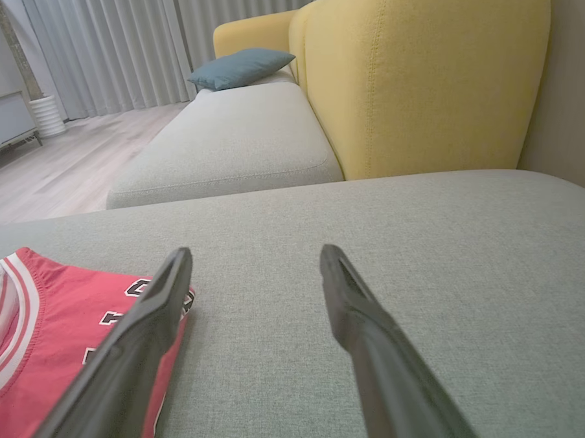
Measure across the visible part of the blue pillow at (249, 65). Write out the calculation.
Physical size: about 53.3 cm
Edges: (195, 84), (286, 53)
Size in pixels = sqrt((286 - 195)^2 + (84 - 53)^2) = 96 px
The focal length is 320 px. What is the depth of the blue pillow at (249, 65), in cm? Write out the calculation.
Distance from the camera = focal length * physical size / size in pixels = 320 * 53.3 / 96 = 177.7 cm
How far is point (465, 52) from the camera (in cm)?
49.1
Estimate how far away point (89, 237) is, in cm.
47.3
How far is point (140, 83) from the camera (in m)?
3.663
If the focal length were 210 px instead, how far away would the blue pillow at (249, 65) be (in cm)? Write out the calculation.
Distance from the camera = focal length * physical size / size in pixels = 210 * 53.3 / 96 = 116.6 cm
